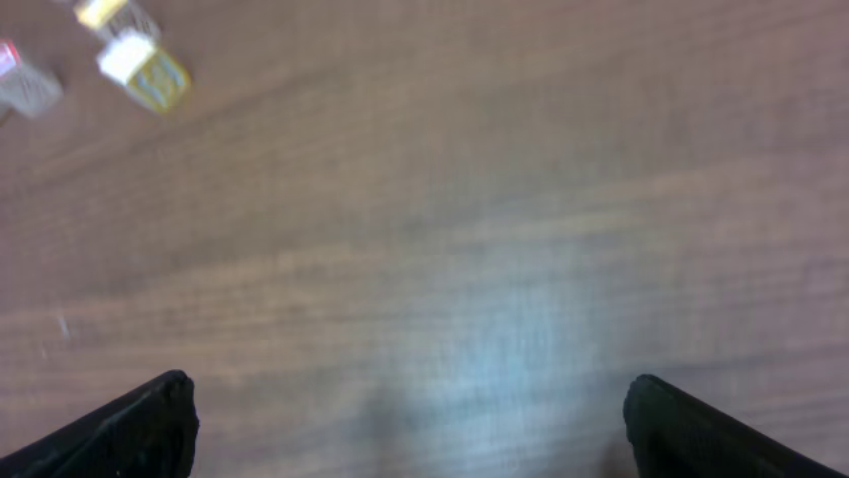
**Question:** left or right of the jaws: the numbered cube at (137, 64)
**Answer:** left

**Question:** Along the direction of approach, how far does the numbered cube at (137, 64) lie ahead of the tips?
**Answer:** 19.3 cm

**Question:** How far above or below the gripper's pointing line is the numbered cube at (137, 64) in the wrist camera image?
**Answer:** up: 6.0 cm

